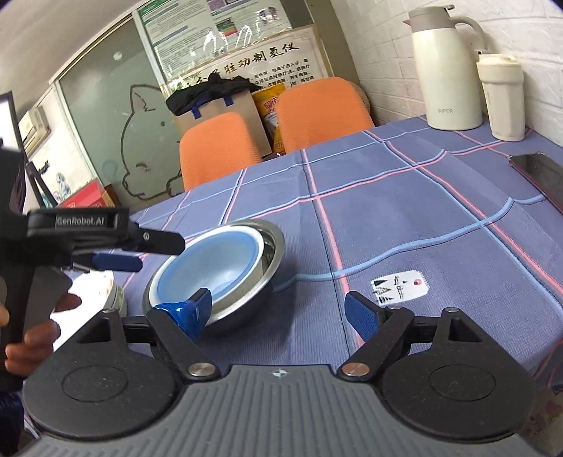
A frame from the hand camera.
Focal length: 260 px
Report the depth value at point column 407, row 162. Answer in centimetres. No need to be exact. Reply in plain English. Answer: Measured from the camera, point column 407, row 162 is 36 centimetres away.
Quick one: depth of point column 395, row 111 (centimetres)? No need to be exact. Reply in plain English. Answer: The depth of point column 395, row 111 is 96 centimetres.
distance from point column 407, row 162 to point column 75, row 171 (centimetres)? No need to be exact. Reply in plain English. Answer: The Euclidean distance from point column 407, row 162 to point column 75, row 171 measures 226 centimetres.
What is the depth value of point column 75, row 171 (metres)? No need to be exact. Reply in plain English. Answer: Along the camera's viewing axis, point column 75, row 171 is 1.59 metres out.
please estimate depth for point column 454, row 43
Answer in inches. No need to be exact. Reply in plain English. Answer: The range from the camera to point column 454, row 43 is 12 inches.
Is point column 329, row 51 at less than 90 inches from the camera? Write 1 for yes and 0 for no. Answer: 1
